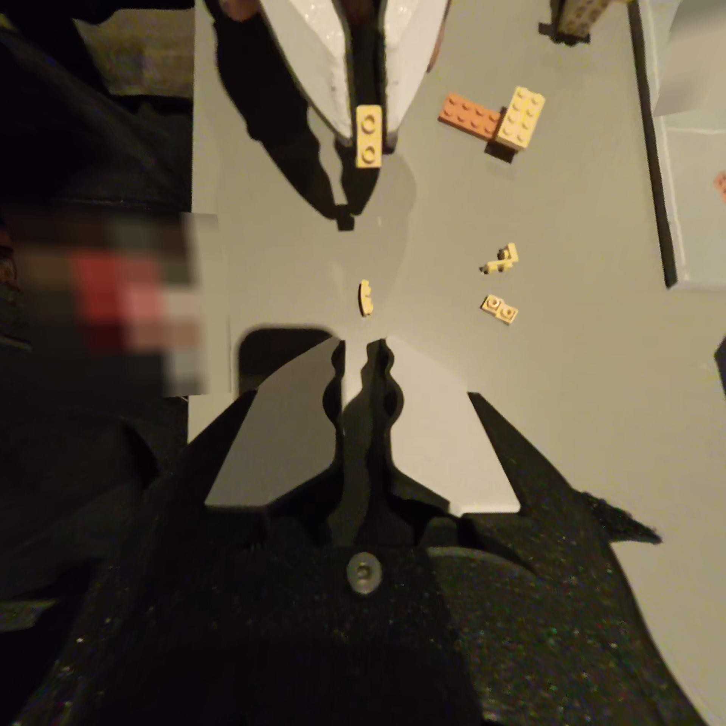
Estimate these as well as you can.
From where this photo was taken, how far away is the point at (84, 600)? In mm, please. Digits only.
185

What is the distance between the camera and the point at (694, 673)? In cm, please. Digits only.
13.6

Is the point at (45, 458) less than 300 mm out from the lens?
Yes.

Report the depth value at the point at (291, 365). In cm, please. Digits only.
10.7

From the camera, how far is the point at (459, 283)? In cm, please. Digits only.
15.6

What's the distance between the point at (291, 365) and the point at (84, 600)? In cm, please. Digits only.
21.7

